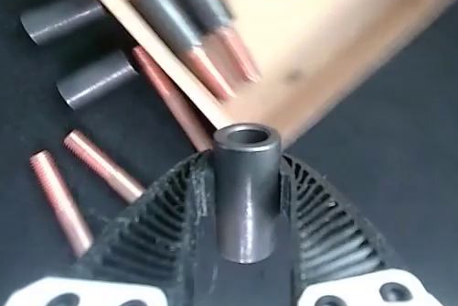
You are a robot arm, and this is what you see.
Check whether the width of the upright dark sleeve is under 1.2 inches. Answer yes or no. yes
